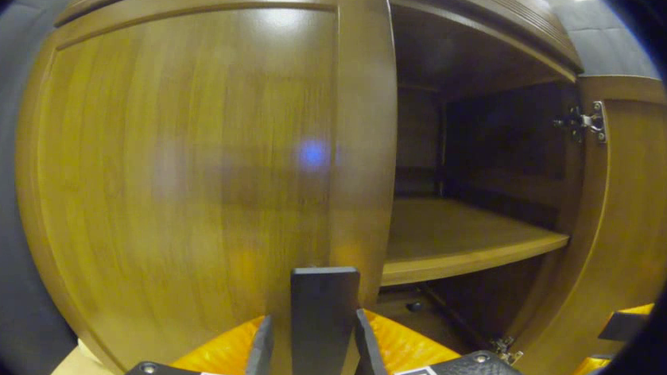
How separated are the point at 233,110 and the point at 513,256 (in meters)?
0.273

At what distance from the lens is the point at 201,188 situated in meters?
0.122

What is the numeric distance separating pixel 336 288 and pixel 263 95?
0.112 metres

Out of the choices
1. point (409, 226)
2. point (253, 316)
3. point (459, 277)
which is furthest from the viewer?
point (459, 277)

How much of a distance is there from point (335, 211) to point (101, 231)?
0.500 feet

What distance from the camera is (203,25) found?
0.346ft

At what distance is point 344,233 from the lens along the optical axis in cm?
14.1

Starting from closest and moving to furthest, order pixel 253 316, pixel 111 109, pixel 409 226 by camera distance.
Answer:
pixel 111 109
pixel 253 316
pixel 409 226

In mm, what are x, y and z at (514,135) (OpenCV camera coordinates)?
(292, -93, 322)

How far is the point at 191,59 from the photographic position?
0.357 feet

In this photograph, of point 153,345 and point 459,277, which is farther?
point 459,277

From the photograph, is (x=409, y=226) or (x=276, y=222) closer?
(x=276, y=222)

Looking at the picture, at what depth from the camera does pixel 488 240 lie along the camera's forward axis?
0.759ft

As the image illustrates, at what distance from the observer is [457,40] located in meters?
0.197

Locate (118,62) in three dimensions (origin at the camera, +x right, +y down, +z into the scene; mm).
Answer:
(-130, -91, 96)

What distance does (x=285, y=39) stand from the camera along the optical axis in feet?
0.386

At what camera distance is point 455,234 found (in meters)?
0.254

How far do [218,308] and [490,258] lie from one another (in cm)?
22.4

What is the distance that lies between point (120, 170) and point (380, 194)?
153 millimetres

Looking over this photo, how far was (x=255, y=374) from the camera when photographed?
0.065 m

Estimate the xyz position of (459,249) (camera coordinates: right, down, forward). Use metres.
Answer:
(0.117, 0.064, 0.207)

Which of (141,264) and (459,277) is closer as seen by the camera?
(141,264)

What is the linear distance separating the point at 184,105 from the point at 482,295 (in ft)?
1.707
